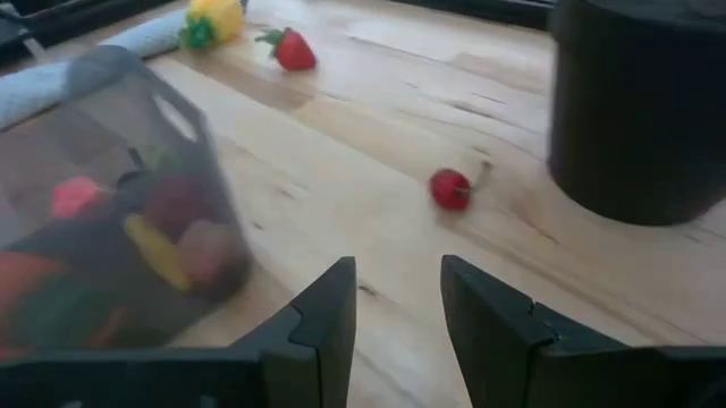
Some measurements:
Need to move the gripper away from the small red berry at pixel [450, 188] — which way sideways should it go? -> left
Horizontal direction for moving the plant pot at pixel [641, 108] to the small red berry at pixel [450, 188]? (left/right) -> left
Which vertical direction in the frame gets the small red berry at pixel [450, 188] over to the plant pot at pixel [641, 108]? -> up
